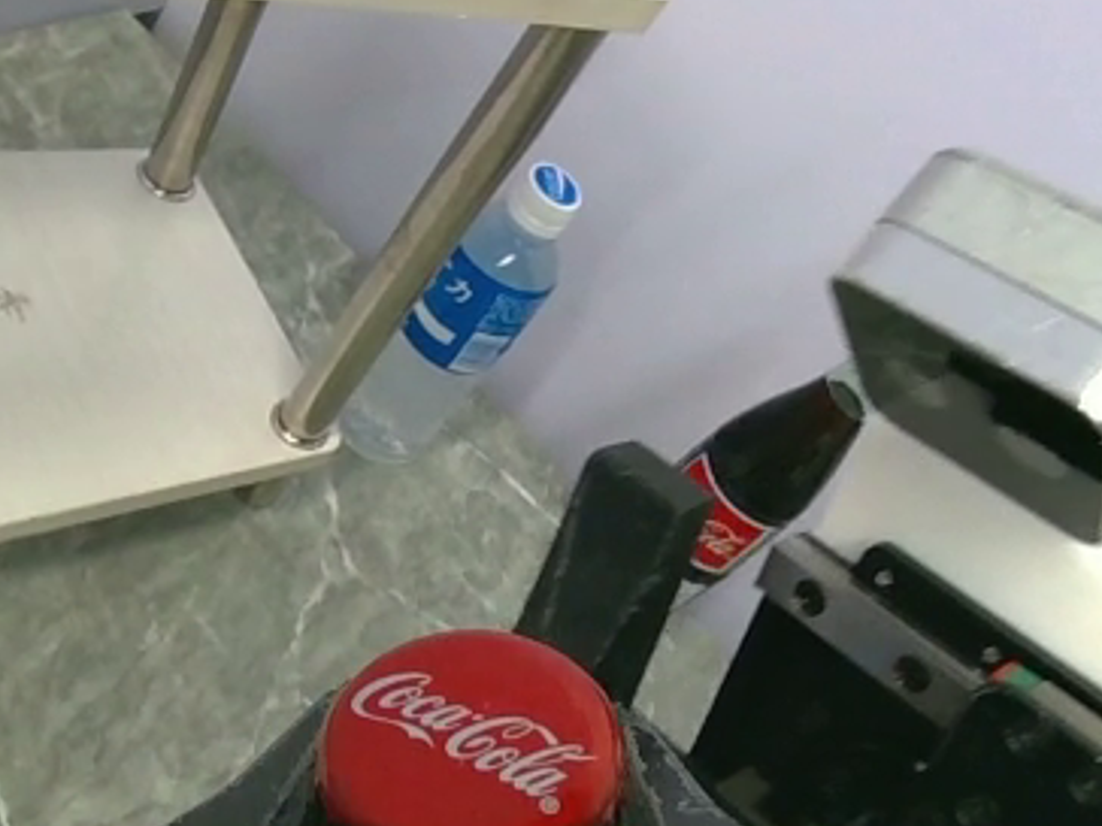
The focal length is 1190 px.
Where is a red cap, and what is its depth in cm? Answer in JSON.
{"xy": [473, 754], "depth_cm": 10.6}
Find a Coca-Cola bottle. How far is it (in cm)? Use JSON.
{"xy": [764, 467], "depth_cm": 58.3}
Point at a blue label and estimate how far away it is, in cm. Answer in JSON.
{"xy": [467, 316], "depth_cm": 60.0}
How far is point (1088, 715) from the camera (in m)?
0.17
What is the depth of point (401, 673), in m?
0.11
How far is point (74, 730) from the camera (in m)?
0.53
